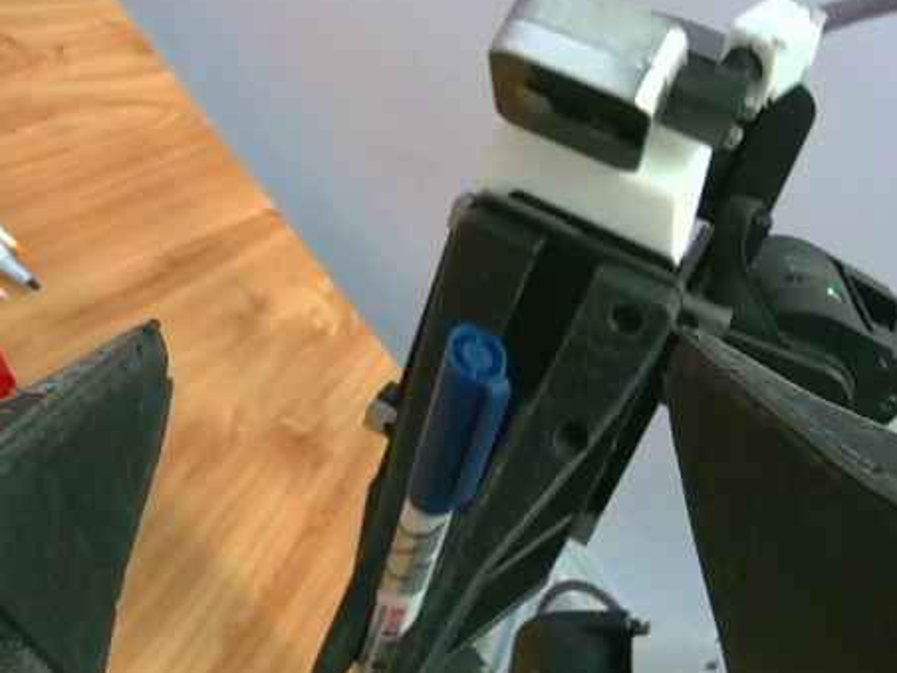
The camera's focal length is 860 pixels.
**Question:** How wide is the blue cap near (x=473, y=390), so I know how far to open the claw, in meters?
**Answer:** 0.013 m

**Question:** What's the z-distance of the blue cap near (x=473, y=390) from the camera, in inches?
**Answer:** 6.0 in

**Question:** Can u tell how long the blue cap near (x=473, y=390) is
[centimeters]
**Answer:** 3.7 cm

